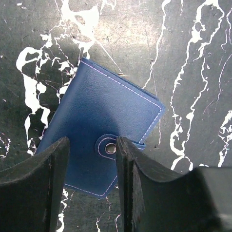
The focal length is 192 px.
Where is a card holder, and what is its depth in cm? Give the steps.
Location: (102, 122)
Edges: (69, 186), (125, 80)
Size in the image = sqrt((125 - 69)^2 + (186 - 80)^2) = 120 px
Actual size: about 10.3 cm
Distance from the camera = focal length * actual size / size in the image = 192 * 10.3 / 120 = 16.5 cm
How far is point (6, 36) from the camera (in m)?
0.138
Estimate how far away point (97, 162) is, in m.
0.164
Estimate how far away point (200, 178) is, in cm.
3.5
